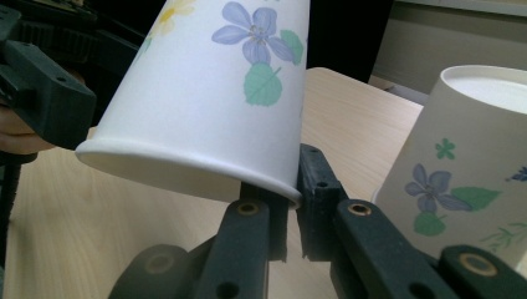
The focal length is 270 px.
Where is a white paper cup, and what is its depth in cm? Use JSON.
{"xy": [197, 133], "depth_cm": 6.8}
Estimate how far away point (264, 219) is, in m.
0.065
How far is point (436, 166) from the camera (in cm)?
11.1
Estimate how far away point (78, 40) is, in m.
0.155
